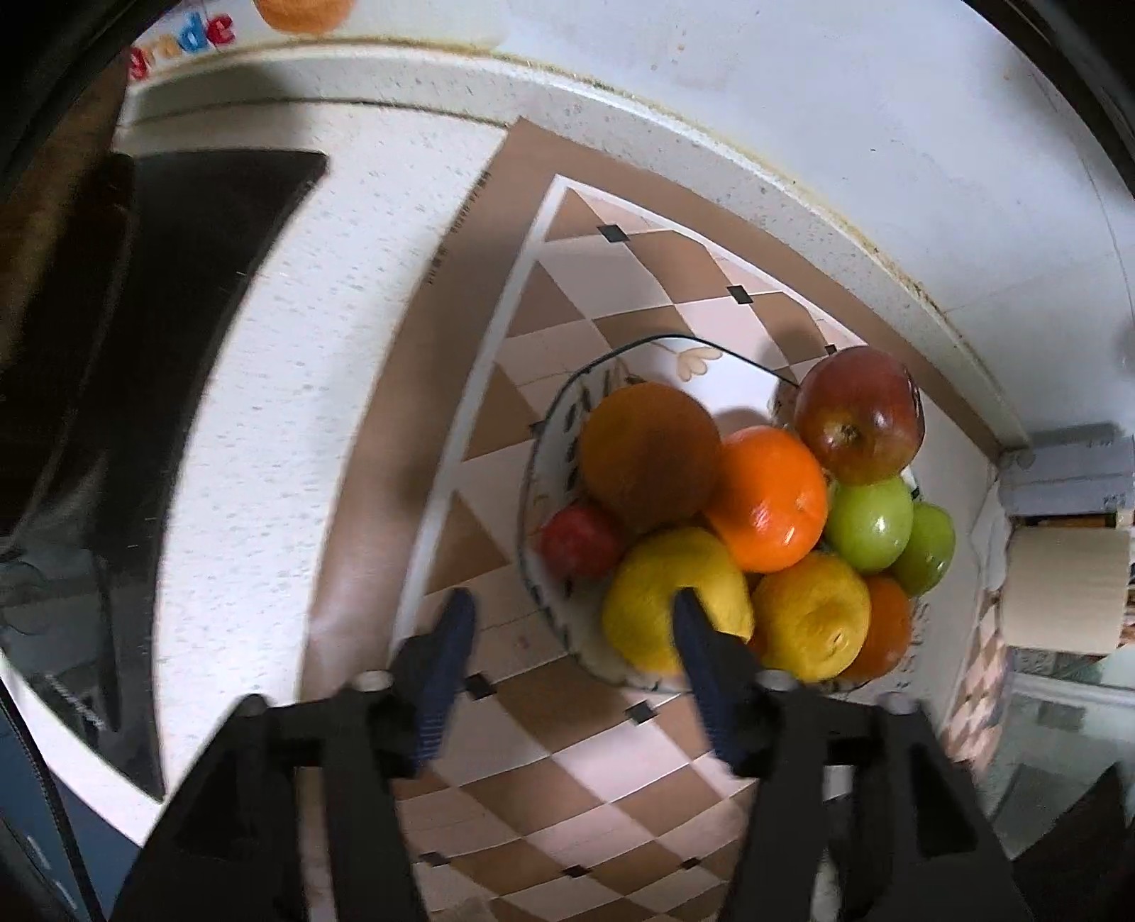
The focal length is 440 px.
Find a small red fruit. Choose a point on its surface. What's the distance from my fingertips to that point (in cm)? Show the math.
Where the fingertips would meet: pixel (570, 595), depth: about 13.1 cm
Small red fruit: pixel (578, 542), depth: about 15.3 cm
Ahead = object depth - fingertip depth = 15.3 - 13.1 = 2.2 cm
Right of the fingertips: about 0.3 cm
Down from the fingertips: about -1.3 cm
Total distance = sqrt(ahead^2 + right^2 + down^2) = sqrt(2.2^2 + 0.3^2 + (-1.3)^2) = 2.6 cm
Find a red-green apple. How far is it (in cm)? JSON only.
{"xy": [859, 414], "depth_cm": 15.0}
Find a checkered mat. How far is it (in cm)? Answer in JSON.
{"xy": [538, 779], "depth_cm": 18.2}
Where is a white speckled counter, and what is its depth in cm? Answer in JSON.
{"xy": [297, 396], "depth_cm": 16.6}
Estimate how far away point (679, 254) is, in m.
0.220
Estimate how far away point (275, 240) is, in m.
0.163
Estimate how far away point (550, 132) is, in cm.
20.2
